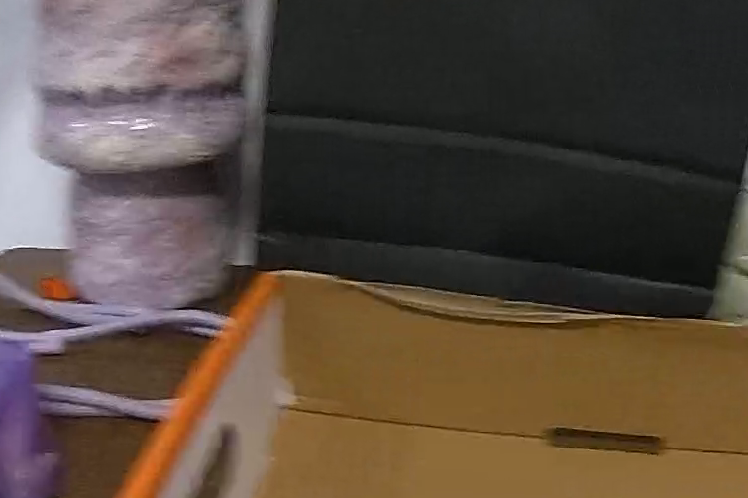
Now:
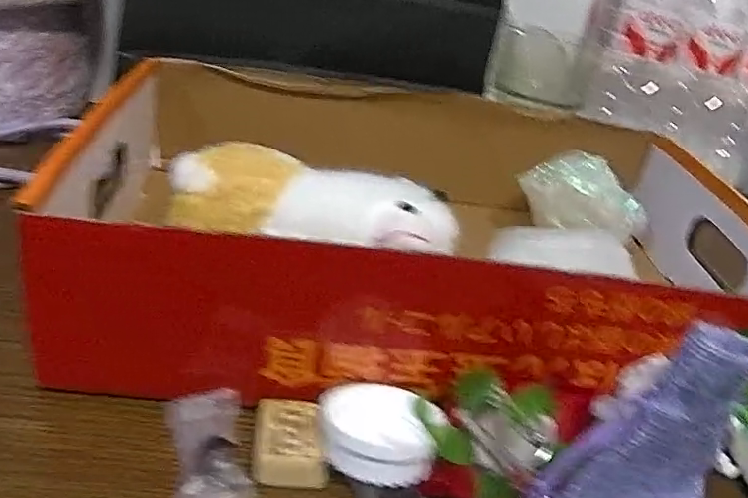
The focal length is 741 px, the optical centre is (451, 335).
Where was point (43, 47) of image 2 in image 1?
[165, 216]
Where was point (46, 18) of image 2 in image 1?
[165, 182]
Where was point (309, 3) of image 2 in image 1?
[494, 175]
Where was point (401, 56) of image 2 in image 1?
[614, 244]
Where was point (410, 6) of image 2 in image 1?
[625, 180]
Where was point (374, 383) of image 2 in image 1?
out of view
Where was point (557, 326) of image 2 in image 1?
out of view
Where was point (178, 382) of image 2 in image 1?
out of view
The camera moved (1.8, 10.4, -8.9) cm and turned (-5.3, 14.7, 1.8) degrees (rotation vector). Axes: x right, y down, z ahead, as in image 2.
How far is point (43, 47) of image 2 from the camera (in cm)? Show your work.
In image 1: (165, 216)
Lens distortion: too large to triangulate
Depth by eye ≈ 43.1 cm
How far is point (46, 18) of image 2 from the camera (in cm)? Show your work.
In image 1: (165, 182)
Lens distortion: too large to triangulate
Depth by eye ≈ 42.1 cm
